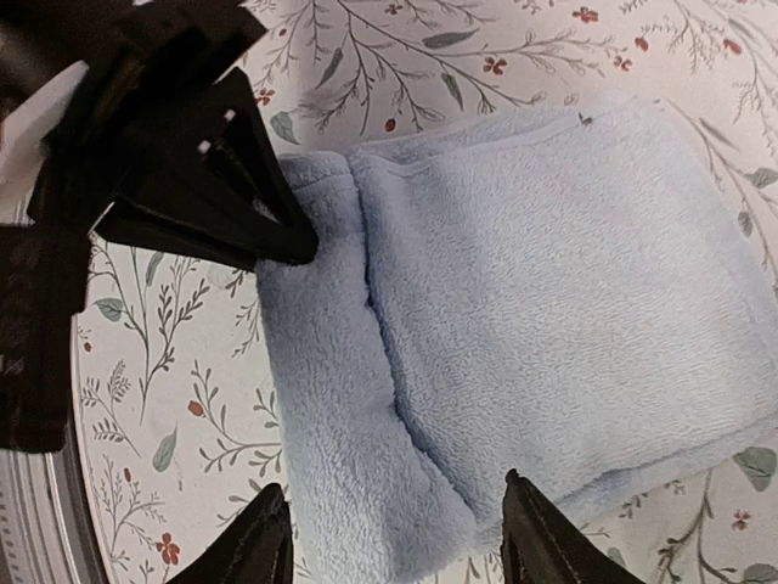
- How far does the flowered cover at 176,408 sit to either side of the jaws? Tell me briefly.
- Looks like 114 millimeters left.
- How far is it, along the gripper's heading, from the fingertips to the flowered cover at 176,408? Tell me briefly.
- Roughly 86 millimeters.
- In the wrist camera, up or down from the end effector centerline, how far is the light blue terry towel at 533,295? Answer in a sentence.
- Moving 18 millimeters up aligns it.
- How much left-right adjustment before the fingers are lined up with the light blue terry towel at 533,295? Answer in a sentence.
- That's 55 millimeters right.
